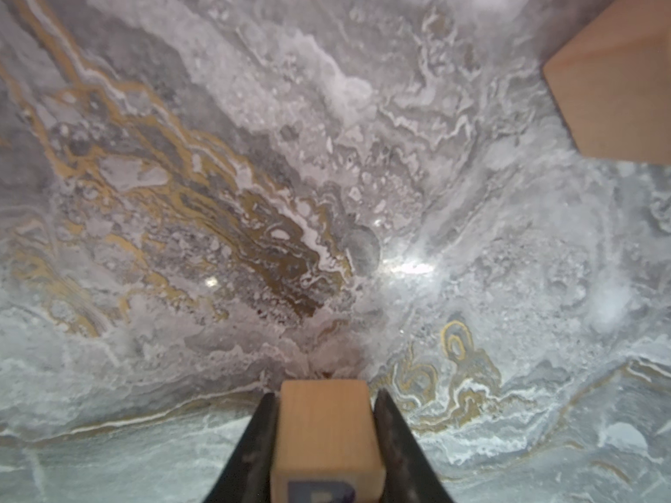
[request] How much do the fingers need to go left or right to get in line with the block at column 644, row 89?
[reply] right: 6.5 cm
